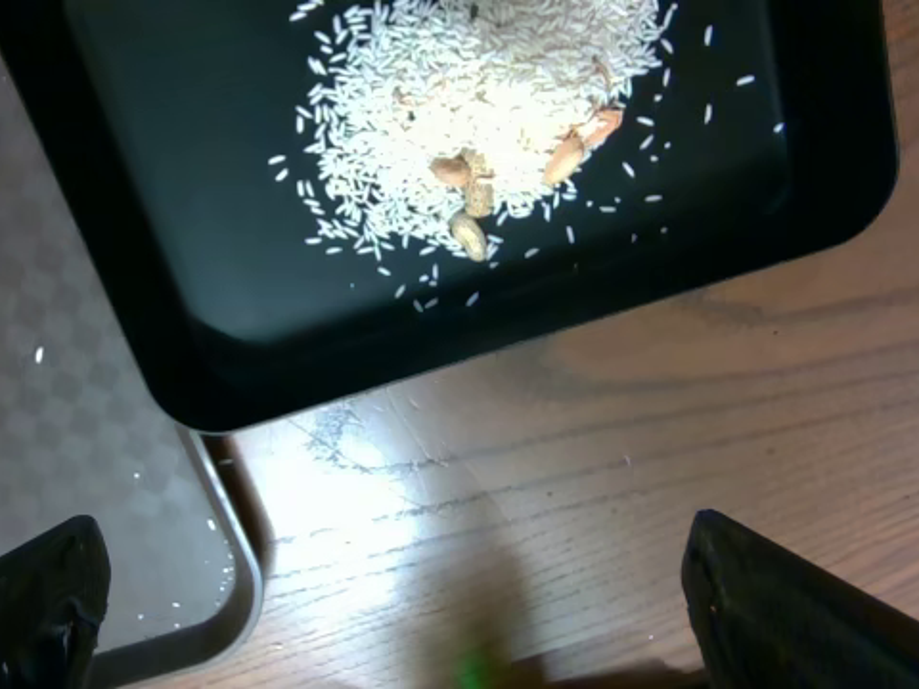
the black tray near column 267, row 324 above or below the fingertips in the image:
above
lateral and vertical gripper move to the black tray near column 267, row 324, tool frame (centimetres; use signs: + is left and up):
+5, -3
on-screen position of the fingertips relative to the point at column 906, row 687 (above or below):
above
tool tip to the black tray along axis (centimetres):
17
